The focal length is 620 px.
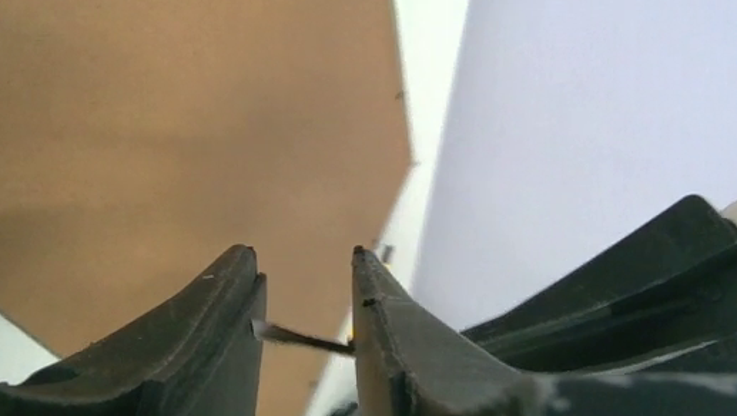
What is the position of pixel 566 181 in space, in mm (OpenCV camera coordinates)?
(236, -32, 757)

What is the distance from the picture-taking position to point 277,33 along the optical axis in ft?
0.959

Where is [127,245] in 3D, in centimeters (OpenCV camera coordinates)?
(-9.1, 1.4, 22.6)

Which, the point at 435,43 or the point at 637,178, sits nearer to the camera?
the point at 435,43

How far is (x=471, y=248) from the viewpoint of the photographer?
800mm

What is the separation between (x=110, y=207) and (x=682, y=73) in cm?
68.4

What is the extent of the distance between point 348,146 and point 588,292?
23.5 cm

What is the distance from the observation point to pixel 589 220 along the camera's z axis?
75.1cm

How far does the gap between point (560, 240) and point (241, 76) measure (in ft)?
1.892

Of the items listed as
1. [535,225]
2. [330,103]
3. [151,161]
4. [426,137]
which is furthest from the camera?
[535,225]

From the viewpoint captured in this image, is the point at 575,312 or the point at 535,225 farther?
the point at 535,225

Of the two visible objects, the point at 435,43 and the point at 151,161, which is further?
the point at 435,43

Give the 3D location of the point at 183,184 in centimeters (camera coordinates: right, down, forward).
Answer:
(-7.7, -1.0, 25.0)

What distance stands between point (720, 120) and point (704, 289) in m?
0.576

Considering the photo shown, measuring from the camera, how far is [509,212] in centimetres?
78.1

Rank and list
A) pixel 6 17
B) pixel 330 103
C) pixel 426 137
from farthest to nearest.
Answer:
pixel 426 137, pixel 330 103, pixel 6 17

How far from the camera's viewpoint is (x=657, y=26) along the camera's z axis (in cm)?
71.6

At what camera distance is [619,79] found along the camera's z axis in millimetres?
732

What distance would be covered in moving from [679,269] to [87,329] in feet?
0.660

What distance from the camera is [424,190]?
738mm

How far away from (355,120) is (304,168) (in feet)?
0.249

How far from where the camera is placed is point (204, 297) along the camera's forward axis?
10.5cm

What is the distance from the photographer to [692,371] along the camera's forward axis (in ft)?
0.620
